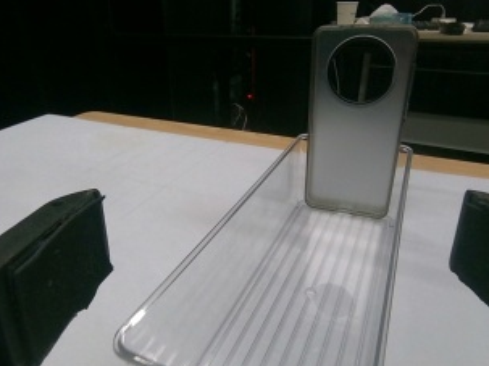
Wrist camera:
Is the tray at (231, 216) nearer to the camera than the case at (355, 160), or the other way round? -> The tray
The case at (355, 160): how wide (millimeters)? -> About 81 mm
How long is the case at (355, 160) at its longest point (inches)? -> About 6.6 in
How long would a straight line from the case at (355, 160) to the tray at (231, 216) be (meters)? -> About 0.156 m
